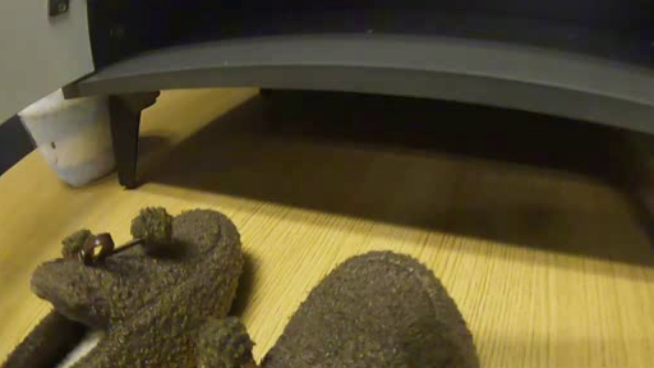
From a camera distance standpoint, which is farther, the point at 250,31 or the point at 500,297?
the point at 250,31

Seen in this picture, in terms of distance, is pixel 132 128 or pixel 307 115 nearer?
pixel 132 128

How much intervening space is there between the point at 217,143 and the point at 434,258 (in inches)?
10.58

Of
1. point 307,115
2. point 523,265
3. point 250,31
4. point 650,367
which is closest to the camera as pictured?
point 650,367

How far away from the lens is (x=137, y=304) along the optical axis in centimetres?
14.8

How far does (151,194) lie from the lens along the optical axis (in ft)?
1.124

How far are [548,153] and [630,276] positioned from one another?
159 millimetres

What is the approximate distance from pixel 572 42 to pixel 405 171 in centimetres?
17.1

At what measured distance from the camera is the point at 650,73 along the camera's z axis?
17.5 centimetres

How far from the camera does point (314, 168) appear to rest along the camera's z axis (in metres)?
0.333

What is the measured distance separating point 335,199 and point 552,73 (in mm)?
174

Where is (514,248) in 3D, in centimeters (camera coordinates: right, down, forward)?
(11.1, 4.3, 22.1)

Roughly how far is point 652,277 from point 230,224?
0.814ft

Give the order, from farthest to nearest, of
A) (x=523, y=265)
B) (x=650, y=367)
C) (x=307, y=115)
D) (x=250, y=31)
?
1. (x=307, y=115)
2. (x=250, y=31)
3. (x=523, y=265)
4. (x=650, y=367)

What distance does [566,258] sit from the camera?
20.5cm

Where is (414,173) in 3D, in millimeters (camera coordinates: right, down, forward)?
(67, -10, 306)

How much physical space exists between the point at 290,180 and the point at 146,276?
6.87 inches

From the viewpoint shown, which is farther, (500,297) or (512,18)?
(512,18)

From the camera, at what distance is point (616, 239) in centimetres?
20.9

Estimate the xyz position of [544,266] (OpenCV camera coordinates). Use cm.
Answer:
(12.4, 5.3, 20.4)

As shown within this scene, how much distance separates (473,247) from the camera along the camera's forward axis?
22.8 cm

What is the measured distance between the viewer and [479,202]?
264mm

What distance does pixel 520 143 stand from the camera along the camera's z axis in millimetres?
327
